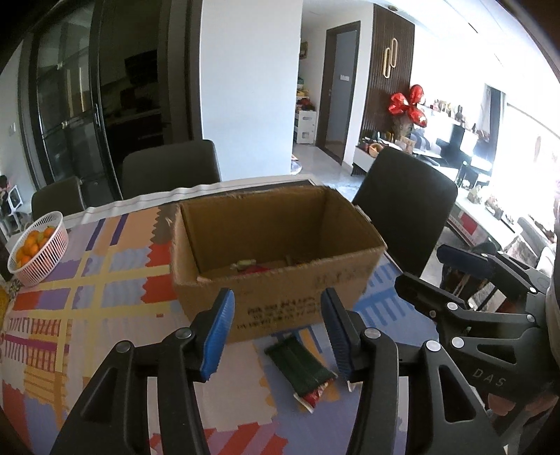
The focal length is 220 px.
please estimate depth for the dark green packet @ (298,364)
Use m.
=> 0.241 m
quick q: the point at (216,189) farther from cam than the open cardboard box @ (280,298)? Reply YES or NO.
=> YES
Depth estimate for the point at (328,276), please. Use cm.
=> 21.7 cm
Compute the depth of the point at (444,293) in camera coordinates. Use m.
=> 0.092 m
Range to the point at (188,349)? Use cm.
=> 7.0 cm
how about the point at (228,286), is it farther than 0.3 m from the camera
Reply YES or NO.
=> NO
